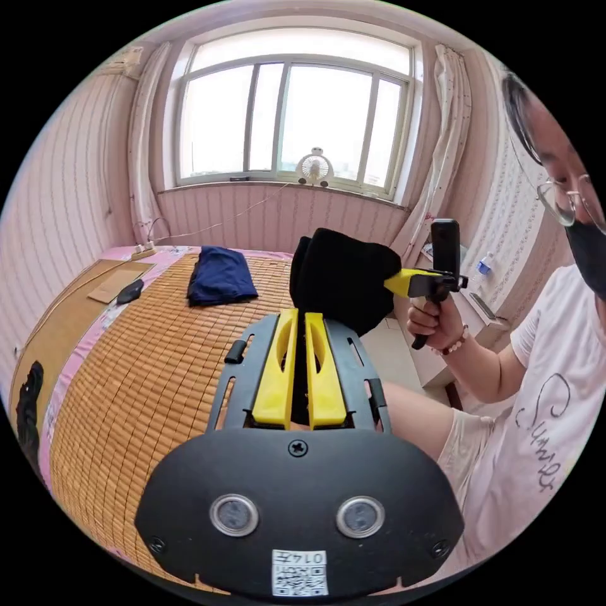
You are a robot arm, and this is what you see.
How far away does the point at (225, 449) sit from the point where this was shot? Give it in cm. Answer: 4.3
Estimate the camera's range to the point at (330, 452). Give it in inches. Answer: 1.8
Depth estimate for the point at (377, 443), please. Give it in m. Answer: 0.046
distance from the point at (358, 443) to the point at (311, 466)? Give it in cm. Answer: 1.7
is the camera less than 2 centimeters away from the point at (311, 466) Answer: No
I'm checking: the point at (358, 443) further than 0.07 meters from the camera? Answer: No
